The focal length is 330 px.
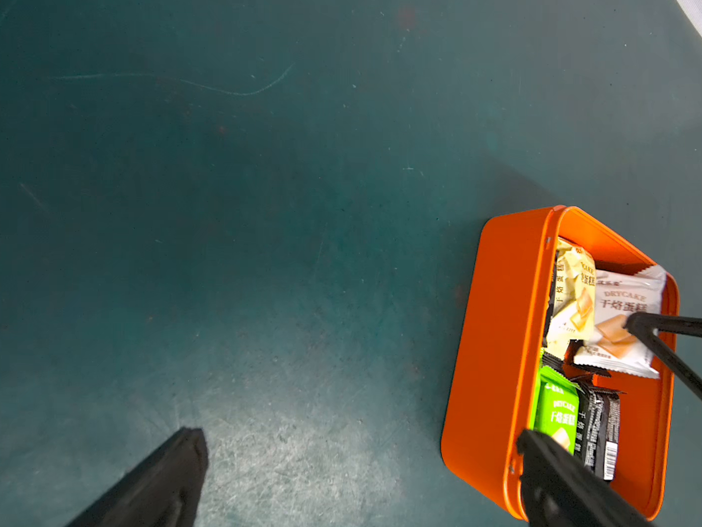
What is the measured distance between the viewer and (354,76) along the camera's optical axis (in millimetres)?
206

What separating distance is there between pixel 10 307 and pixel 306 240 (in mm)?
124

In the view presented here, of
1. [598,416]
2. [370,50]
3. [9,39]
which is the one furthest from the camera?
[598,416]

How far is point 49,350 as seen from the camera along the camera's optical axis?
140 millimetres

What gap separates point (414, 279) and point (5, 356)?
198 millimetres

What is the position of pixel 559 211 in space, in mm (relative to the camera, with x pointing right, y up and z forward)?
(131, 31, 205)

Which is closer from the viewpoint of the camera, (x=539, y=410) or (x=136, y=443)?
(x=136, y=443)

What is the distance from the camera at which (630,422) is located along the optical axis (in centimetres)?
27.5

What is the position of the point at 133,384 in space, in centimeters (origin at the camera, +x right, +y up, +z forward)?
(-9.6, -5.0, 15.2)

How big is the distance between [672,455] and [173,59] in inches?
23.05

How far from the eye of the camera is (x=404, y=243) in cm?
21.8

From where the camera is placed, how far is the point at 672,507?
367 mm

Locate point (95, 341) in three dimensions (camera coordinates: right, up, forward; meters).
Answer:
(-0.109, -0.031, 0.147)

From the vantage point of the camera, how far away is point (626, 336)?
24.5 cm

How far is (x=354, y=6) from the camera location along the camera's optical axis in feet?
0.68

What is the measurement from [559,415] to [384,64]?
0.26 meters

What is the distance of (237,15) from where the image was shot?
6.95 inches

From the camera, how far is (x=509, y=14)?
0.27m

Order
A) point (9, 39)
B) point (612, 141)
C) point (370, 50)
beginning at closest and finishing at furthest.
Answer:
point (9, 39)
point (370, 50)
point (612, 141)

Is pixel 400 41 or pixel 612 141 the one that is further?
pixel 612 141

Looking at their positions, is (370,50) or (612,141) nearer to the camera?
(370,50)

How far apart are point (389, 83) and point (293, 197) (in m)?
0.10

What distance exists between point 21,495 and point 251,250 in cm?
12.6
